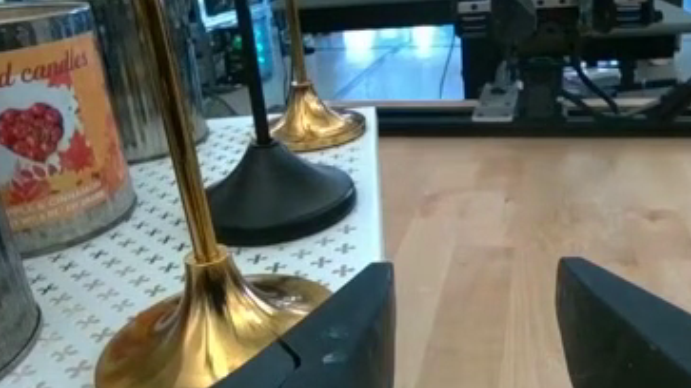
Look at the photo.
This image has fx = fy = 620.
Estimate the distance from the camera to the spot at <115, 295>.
22.3cm
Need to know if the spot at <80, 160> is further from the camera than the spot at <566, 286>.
yep
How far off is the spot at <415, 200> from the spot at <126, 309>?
41.7cm
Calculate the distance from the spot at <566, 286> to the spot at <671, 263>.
40.4cm
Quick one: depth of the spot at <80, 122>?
25.3cm
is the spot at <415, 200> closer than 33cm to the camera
nope
